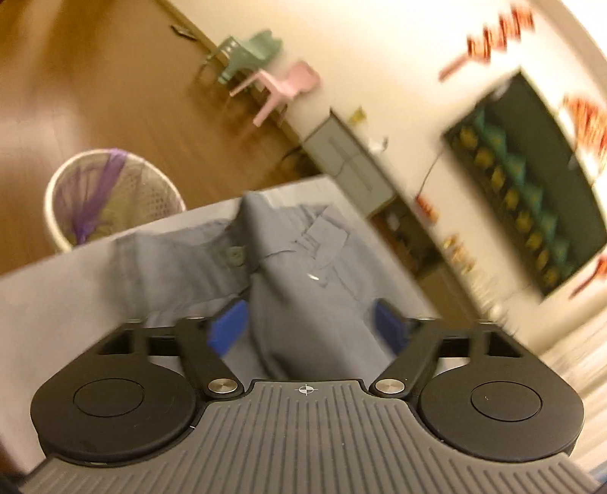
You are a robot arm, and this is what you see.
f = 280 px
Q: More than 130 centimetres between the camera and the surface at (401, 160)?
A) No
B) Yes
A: B
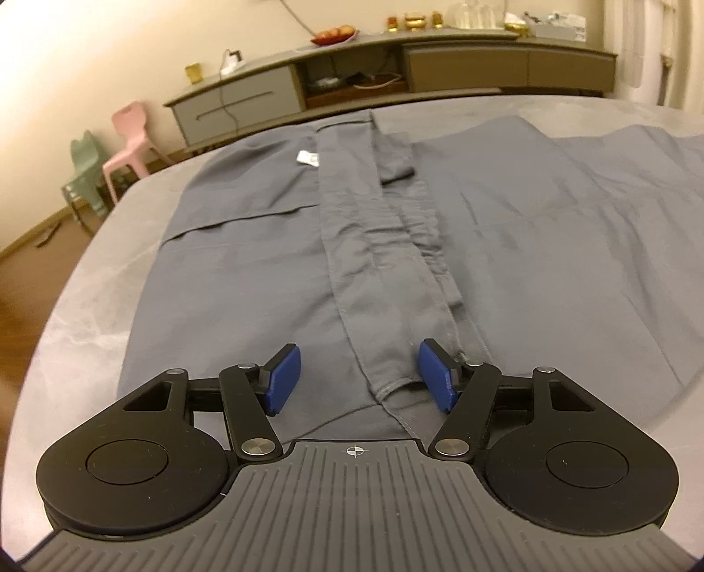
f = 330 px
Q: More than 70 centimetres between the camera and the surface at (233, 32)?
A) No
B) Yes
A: B
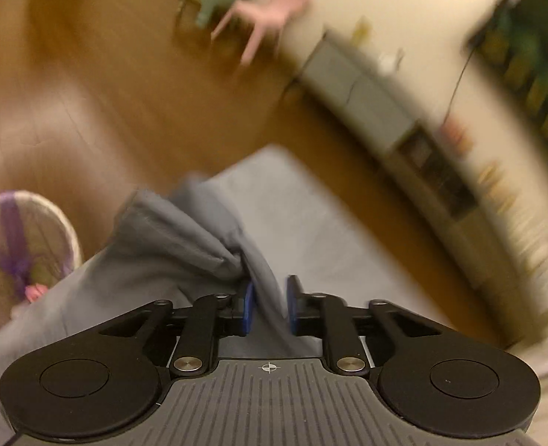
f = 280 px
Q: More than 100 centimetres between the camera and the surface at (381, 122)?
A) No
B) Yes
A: B
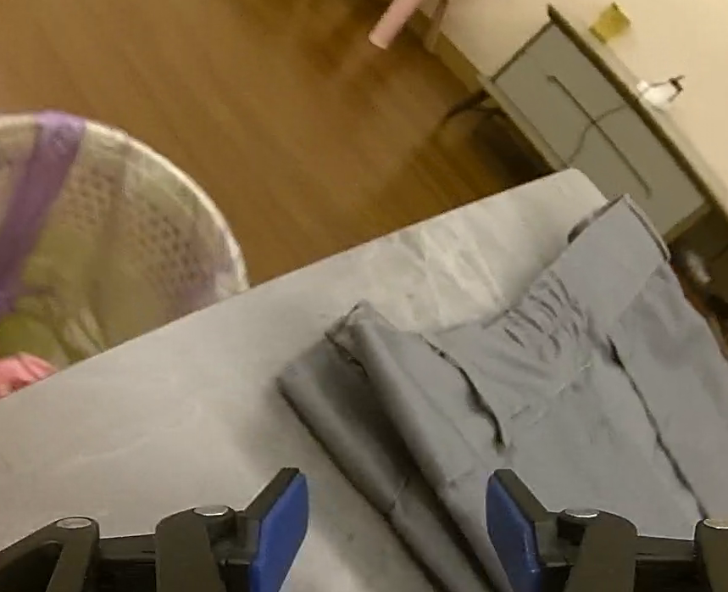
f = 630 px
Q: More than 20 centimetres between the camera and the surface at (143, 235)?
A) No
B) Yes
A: B
